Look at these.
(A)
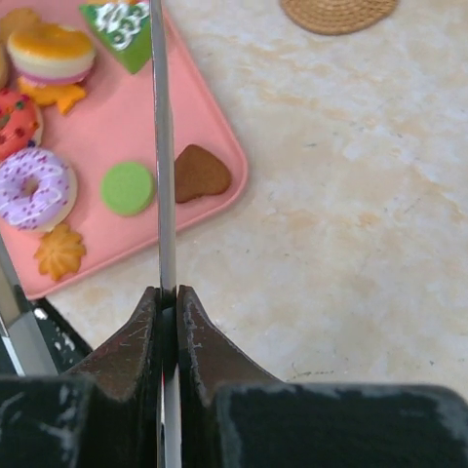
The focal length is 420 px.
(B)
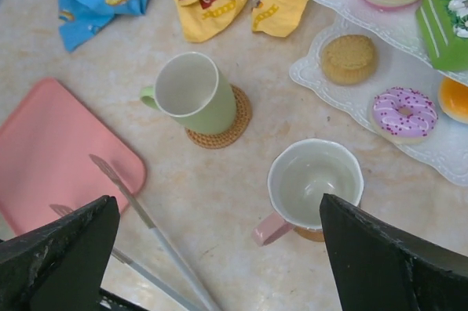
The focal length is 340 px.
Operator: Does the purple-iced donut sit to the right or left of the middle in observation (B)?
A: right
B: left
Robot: A
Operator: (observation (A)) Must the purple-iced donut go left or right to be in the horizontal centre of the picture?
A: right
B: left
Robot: A
